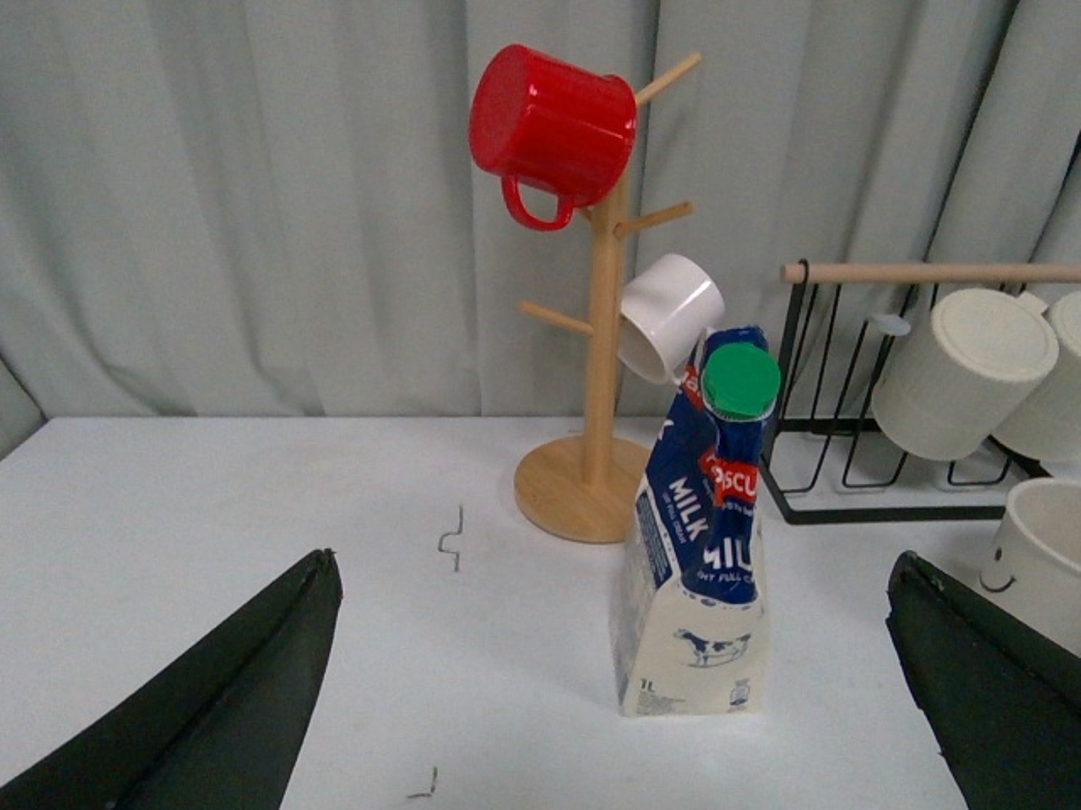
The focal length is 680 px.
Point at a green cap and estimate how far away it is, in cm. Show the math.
Location: (740, 378)
Opposite edges: (703, 380), (779, 380)
Size in the image = 779 - 703 = 76 px
Real size ≈ 2.9 cm
Distance from the camera = focal length × real size / size in the image = 680 × 2.9 / 76 = 25.9 cm
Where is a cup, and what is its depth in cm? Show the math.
Location: (553, 125)
Opposite edges: (520, 222), (572, 65)
Size in the image = √((572 - 520)² + (222 - 65)²) = 165 px
Real size ≈ 8.4 cm
Distance from the camera = focal length × real size / size in the image = 680 × 8.4 / 165 = 34.6 cm
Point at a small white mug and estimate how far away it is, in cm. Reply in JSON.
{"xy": [1031, 577], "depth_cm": 36.3}
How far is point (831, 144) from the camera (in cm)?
48.5
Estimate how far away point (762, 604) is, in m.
0.299
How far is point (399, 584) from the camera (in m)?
0.449
